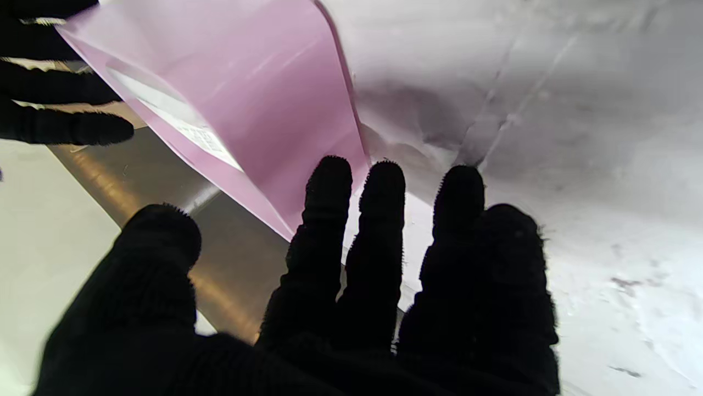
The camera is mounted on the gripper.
So how far away from us is the point at <688, 196> in this picture? Answer in inches. -> 3
Depth reading at the point at <149, 148>? Answer in inches. -> 23
Kindly provide the distance between the point at <76, 78> and the point at <611, 26>. Answer in inches. -> 10
camera to the point at <688, 134> longer than camera to the point at <76, 78>? Answer yes or no. -> no
Give the 3D distance separating the point at <688, 196> and the point at <266, 80>. Answer in inches. -> 5
Could you estimate how far the point at <266, 80> is from the camera? Answer in inches. -> 4
